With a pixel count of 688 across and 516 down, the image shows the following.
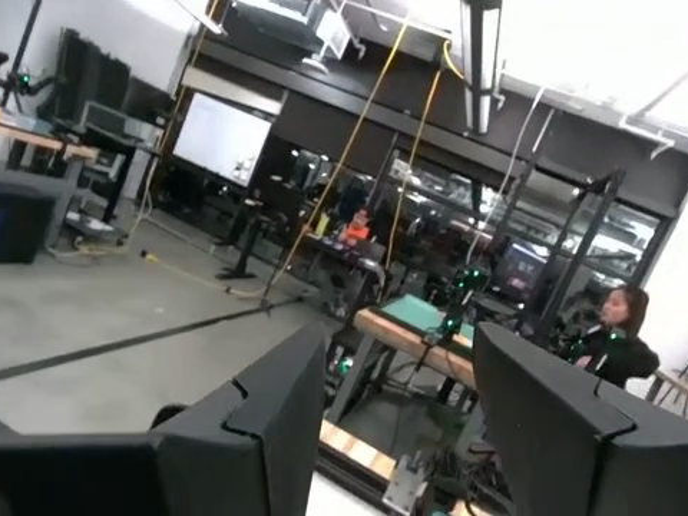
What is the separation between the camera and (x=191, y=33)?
525.0 cm

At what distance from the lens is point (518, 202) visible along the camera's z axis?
4.825 m

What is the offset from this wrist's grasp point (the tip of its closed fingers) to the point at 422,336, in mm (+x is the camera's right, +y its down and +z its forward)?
(346, 337, 2005)

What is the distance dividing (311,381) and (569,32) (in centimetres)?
420.6

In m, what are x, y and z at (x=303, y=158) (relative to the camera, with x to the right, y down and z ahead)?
(-0.442, -1.091, 5.121)

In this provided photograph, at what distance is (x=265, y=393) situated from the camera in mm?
71

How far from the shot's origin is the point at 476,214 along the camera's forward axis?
4906 mm

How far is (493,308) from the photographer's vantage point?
3337 mm

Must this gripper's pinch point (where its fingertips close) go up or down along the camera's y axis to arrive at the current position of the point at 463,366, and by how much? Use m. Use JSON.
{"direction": "down", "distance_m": 0.439}

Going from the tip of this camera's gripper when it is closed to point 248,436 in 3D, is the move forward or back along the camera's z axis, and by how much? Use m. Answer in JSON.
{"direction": "back", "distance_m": 0.051}

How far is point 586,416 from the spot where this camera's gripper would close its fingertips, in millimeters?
51

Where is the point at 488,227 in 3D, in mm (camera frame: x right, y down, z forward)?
(1525, -325, 4866)

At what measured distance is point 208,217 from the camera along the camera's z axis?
5.613 m

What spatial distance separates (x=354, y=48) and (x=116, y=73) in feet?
8.202

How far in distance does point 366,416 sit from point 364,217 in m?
2.308

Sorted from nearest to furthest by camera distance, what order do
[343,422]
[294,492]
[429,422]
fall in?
[294,492], [343,422], [429,422]

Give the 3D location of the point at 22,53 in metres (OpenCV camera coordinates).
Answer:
(-2.465, -1.566, 3.613)

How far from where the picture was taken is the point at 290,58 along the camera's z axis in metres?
5.268

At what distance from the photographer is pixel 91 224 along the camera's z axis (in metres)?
4.035

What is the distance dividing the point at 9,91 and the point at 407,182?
3.478 meters

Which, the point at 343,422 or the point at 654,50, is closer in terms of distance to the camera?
the point at 343,422

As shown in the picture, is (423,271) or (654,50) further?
(423,271)

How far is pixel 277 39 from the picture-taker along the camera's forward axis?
527.2 centimetres

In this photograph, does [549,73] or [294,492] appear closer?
[294,492]

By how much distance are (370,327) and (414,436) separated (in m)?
1.050

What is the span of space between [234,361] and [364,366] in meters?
1.164

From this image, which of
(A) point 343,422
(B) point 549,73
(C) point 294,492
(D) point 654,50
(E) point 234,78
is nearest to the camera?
(C) point 294,492
